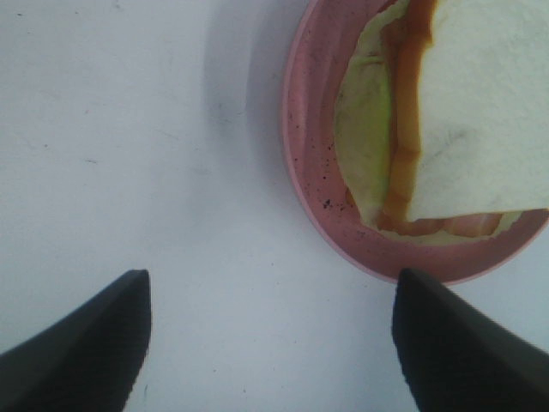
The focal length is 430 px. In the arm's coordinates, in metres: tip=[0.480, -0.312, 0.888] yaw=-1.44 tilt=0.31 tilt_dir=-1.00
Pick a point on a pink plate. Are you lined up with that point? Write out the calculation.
Pink plate: at (332, 23)
Going straight down, the gripper lands at: (203, 190)
Offset right in the image: about 0.073 m
Offset up in the image: about 0.093 m
Image right, in the arm's axes = (cos(yaw), sin(yaw)) = (cos(-1.44), sin(-1.44)) = (0.130, -0.991)
Image up, in the arm's axes = (-sin(yaw), cos(yaw)) = (0.991, 0.130)
Move = offset right * image right + offset up * image up = 0.073 * (0.130, -0.991) + 0.093 * (0.991, 0.130) = (0.102, -0.060) m
New position = tip + move = (0.480, -0.312) + (0.102, -0.060) = (0.582, -0.372) m
Distance to move = sqrt(0.102^2 + (-0.060)^2) = 0.118 m
Lined up (within 0.02 m)? 0.118 >= 0.02, so no
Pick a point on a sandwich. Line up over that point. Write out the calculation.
Sandwich: at (441, 116)
Going straight down, the gripper lands at: (203, 190)
Offset right in the image: about 0.119 m
Offset up in the image: about 0.045 m
Image right, in the arm's axes = (cos(yaw), sin(yaw)) = (cos(-1.44), sin(-1.44)) = (0.130, -0.991)
Image up, in the arm's axes = (-sin(yaw), cos(yaw)) = (0.991, 0.130)
Move = offset right * image right + offset up * image up = 0.119 * (0.130, -0.991) + 0.045 * (0.991, 0.130) = (0.060, -0.112) m
New position = tip + move = (0.480, -0.312) + (0.060, -0.112) = (0.540, -0.424) m
Distance to move = sqrt(0.060^2 + (-0.112)^2) = 0.127 m
Lined up already (within 0.02 m)? 0.127 >= 0.02, so no
